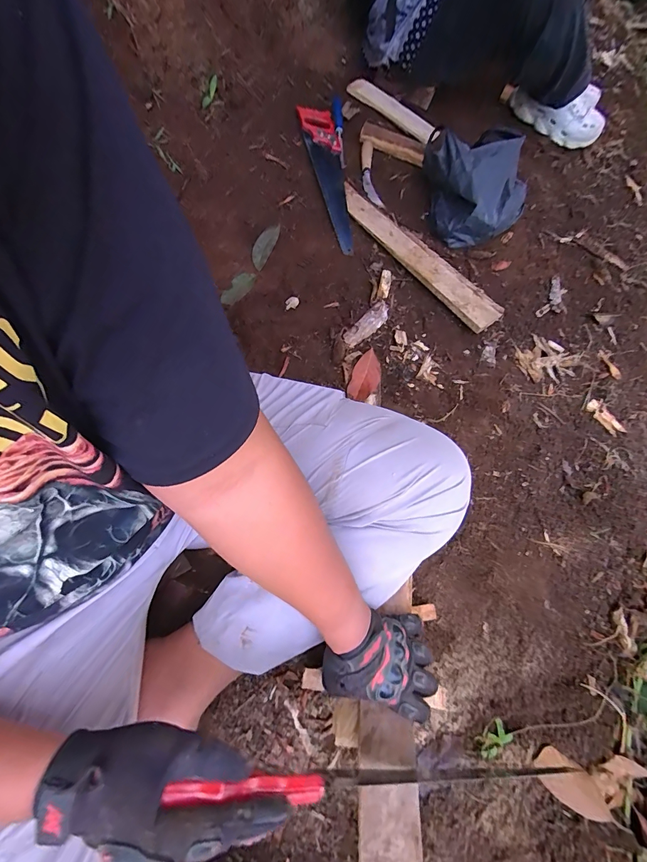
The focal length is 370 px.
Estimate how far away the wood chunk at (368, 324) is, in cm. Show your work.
Endpoints: (346, 346), (388, 305)
Real span ≈ 12.2 cm
Span in the image = √((388 - 346)² + (346 - 305)²) = 59 px
Distance from the camera = focal length × real span / span in the image = 370 × 12.2 / 59 = 76.5 cm
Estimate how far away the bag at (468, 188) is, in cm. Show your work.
Endpoints: (448, 129), (448, 247)
Real span ≈ 28.2 cm
Span in the image = 247 - 129 = 118 px
Distance from the camera = focal length × real span / span in the image = 370 × 28.2 / 118 = 88.4 cm
